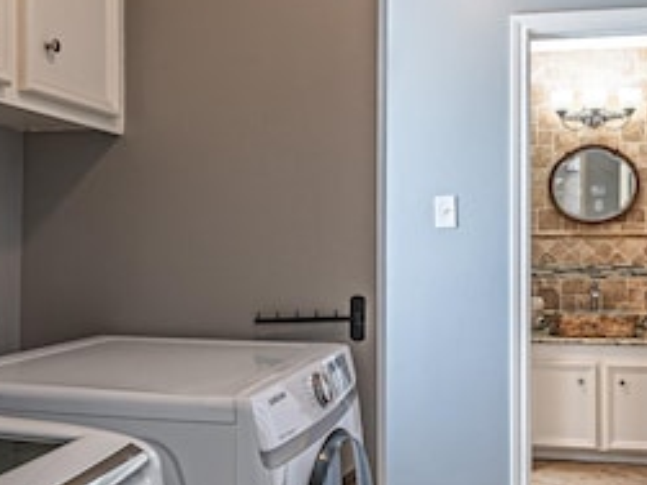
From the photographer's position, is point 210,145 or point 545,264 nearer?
point 210,145

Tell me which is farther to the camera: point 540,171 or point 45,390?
point 540,171

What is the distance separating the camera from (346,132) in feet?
5.96

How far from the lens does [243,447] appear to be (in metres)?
1.14

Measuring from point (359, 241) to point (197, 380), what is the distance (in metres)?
0.63

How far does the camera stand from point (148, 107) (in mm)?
1965

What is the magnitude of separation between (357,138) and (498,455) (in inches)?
58.3

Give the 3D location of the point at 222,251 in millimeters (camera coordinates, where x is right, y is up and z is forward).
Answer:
(-253, -23, 1916)

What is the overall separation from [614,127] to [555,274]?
3.11 feet

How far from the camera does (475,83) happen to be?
9.02 ft

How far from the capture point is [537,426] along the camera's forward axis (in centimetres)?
383

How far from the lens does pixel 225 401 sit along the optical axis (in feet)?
3.77

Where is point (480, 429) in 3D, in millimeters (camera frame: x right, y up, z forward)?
(596, -698, 2699)

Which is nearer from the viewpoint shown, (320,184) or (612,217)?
(320,184)

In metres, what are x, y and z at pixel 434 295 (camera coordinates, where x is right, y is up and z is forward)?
(0.43, -0.20, 2.78)

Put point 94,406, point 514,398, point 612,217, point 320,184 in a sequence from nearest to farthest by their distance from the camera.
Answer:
point 94,406 < point 320,184 < point 514,398 < point 612,217

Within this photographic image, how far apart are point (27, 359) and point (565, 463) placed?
3138 millimetres

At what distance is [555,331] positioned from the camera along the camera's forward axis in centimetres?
404

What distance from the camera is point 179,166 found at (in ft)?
6.39

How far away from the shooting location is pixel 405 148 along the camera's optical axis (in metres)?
2.82

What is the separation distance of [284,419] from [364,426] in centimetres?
61

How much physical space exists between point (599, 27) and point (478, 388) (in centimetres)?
143

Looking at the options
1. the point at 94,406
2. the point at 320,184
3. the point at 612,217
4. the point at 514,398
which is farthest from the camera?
the point at 612,217
